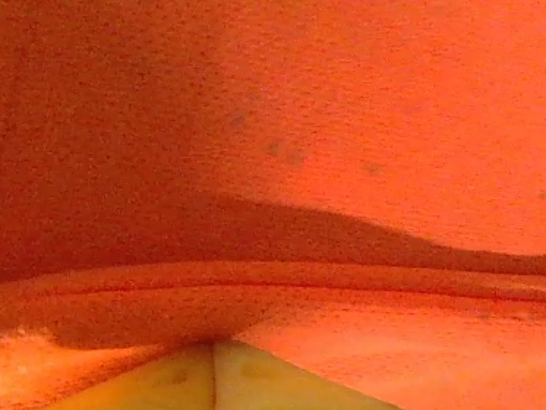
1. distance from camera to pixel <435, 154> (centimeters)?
10.2 centimeters
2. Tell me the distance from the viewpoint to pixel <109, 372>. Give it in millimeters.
79 millimeters
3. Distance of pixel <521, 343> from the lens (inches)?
4.7 inches
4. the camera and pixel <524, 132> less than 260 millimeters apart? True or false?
True
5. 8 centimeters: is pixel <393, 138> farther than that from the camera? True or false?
True
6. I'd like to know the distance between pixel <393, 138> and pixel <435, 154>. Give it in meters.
0.010 meters
